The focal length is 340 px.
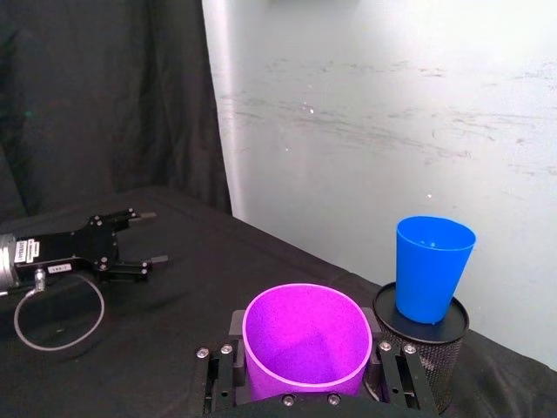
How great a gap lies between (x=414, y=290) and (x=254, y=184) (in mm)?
849

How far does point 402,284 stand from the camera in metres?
0.30

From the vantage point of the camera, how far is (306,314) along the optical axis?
0.548ft

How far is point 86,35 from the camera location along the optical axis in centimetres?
74.7

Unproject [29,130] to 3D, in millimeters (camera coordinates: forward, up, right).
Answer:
(735, 172, -539)

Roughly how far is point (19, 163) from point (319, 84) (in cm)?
69.9

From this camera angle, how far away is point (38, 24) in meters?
0.69

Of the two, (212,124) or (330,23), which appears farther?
(212,124)

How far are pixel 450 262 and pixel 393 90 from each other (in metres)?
0.53

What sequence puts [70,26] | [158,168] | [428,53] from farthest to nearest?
[158,168] → [70,26] → [428,53]

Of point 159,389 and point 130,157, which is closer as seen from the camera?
point 159,389

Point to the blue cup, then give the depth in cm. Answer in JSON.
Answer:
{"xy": [432, 270], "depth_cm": 27.3}

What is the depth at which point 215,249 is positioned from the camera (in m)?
0.61

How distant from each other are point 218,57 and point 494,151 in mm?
762

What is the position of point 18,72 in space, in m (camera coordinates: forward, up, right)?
(0.698, 0.281, -0.533)

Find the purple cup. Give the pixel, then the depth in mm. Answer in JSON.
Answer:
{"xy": [304, 340], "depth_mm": 170}

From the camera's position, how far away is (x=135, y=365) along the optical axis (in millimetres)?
379

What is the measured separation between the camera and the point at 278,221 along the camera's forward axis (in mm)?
1077

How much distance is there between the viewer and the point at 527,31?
0.52 meters
